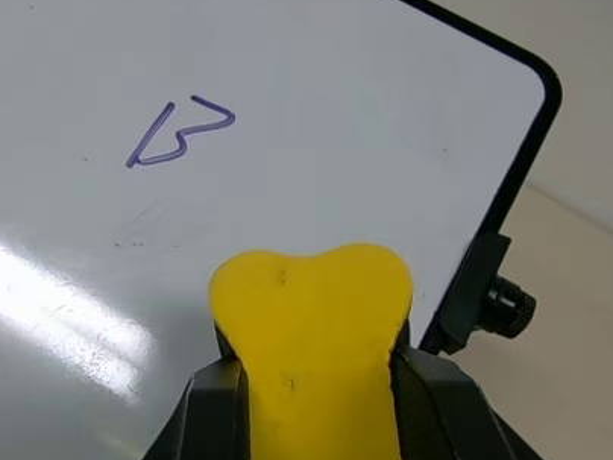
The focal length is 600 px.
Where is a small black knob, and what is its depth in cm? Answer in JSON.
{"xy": [507, 307], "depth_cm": 16.1}
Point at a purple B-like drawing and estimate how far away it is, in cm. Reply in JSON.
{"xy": [228, 120], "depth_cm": 17.0}
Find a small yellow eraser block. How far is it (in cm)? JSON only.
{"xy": [313, 325], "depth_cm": 10.2}
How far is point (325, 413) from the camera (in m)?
0.095
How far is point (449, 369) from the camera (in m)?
0.090
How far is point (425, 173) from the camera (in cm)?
17.1
